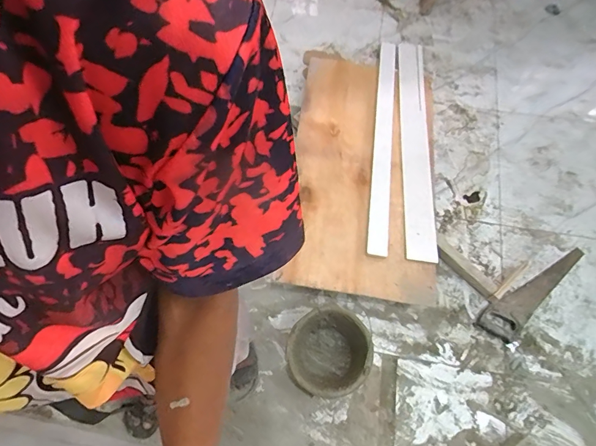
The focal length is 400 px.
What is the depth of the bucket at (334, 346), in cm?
116.0
